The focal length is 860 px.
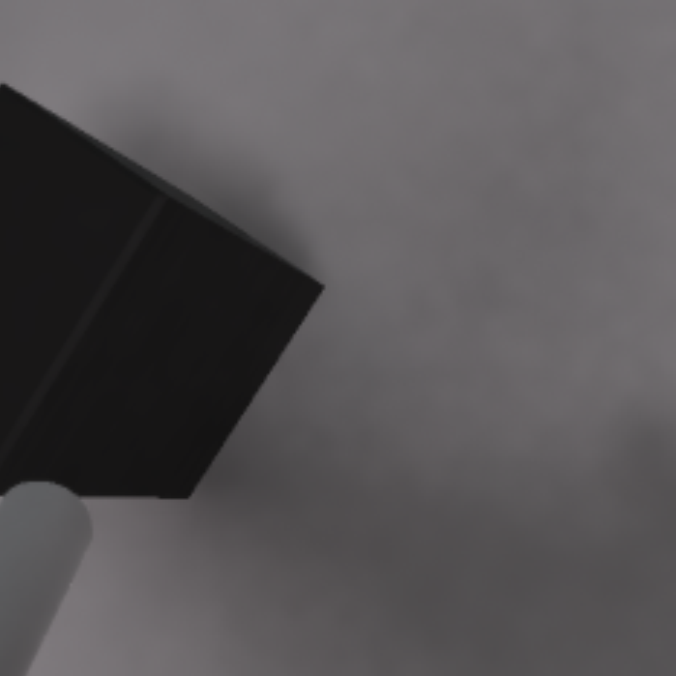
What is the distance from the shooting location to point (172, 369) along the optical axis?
0.147 meters

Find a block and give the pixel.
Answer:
(73, 317)

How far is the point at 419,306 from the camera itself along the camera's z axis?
0.164 metres

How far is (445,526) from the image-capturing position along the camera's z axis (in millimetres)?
154

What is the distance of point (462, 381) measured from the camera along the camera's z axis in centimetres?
15.8

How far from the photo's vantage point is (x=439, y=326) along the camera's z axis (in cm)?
16.2

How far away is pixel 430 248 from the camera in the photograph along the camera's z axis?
0.542 ft
